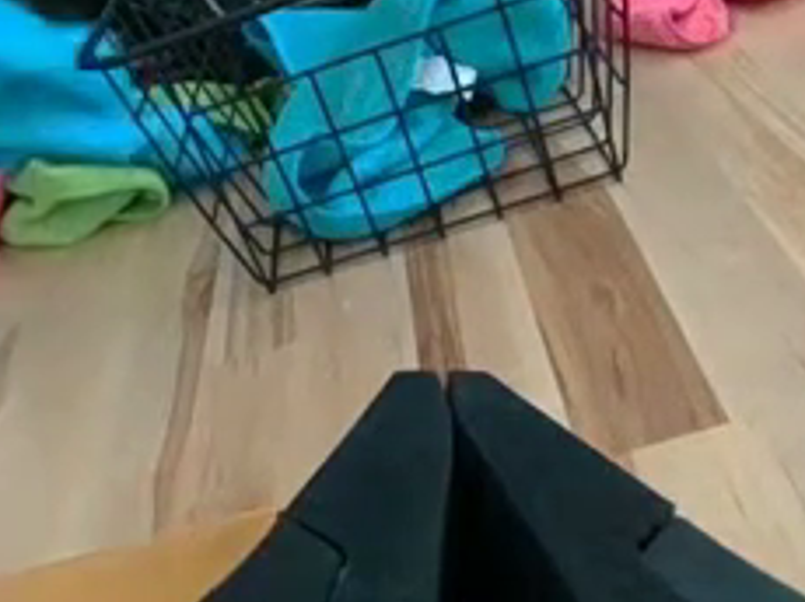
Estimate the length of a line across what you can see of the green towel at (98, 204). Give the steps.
Physical span: about 9.2 cm
Endpoints: (8, 204), (166, 204)
Span in pixels = 166 - 8 = 158 px
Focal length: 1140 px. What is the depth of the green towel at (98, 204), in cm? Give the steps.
Depth = focal length * physical span / span in pixels = 1140 * 9.2 / 158 = 66.4 cm
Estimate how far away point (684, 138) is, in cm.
49.1
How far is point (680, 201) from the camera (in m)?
0.444
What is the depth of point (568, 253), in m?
0.439
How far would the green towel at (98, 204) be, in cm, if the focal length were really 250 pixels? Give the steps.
Depth = focal length * physical span / span in pixels = 250 * 9.2 / 158 = 14.6 cm
